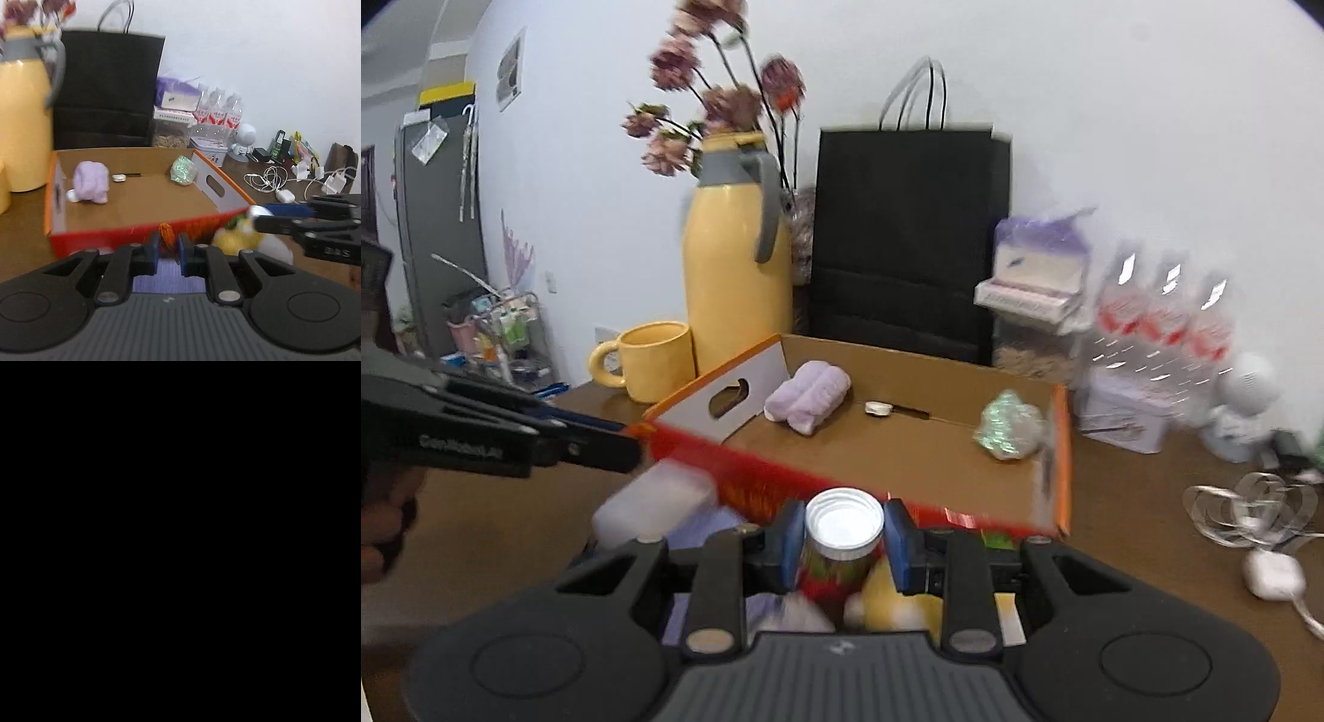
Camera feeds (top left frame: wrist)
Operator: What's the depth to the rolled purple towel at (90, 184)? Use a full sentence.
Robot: The rolled purple towel at (90, 184) lies at roughly 32.7 centimetres from the camera.
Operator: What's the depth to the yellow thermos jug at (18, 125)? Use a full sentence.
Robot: The yellow thermos jug at (18, 125) lies at roughly 25.7 centimetres from the camera.
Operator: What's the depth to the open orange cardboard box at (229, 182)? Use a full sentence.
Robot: The open orange cardboard box at (229, 182) lies at roughly 39.2 centimetres from the camera.
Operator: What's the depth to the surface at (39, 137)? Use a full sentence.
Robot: The surface at (39, 137) lies at roughly 30.1 centimetres from the camera.
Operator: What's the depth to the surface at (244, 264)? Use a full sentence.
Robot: The surface at (244, 264) lies at roughly 8.5 centimetres from the camera.
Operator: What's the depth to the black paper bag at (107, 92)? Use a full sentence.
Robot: The black paper bag at (107, 92) lies at roughly 42.7 centimetres from the camera.
